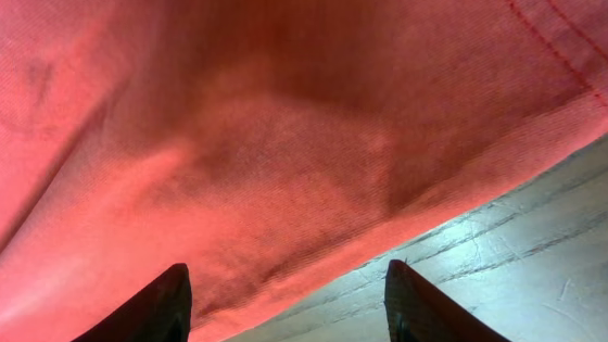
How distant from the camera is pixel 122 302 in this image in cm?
16.0

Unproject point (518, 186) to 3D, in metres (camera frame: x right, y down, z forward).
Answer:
(0.072, 0.005, 0.122)

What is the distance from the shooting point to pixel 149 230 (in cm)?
13.7

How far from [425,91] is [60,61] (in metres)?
0.120

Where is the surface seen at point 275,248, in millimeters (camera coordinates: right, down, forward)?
(-11, 30, 138)

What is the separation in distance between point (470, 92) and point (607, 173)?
53 millimetres

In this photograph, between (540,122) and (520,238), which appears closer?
(540,122)

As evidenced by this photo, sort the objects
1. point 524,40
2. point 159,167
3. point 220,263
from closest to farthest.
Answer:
point 524,40 → point 159,167 → point 220,263

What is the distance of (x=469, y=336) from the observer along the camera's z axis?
0.063 metres

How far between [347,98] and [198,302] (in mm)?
111

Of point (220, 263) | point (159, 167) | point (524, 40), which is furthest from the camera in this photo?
point (220, 263)

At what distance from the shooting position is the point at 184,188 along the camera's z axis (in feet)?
0.411

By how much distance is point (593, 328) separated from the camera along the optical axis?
14.5 centimetres

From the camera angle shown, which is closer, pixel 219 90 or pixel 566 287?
pixel 219 90

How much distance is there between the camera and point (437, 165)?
117 millimetres

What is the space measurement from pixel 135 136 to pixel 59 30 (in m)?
0.041

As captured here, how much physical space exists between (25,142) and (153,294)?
95 mm

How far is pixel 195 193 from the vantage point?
0.125 metres

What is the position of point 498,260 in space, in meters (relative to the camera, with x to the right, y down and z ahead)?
(0.073, 0.033, 0.136)

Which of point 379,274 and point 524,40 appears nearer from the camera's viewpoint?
point 524,40

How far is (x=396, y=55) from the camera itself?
10.6 centimetres

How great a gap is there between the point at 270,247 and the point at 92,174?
7.0 centimetres

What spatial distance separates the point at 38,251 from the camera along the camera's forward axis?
0.140m
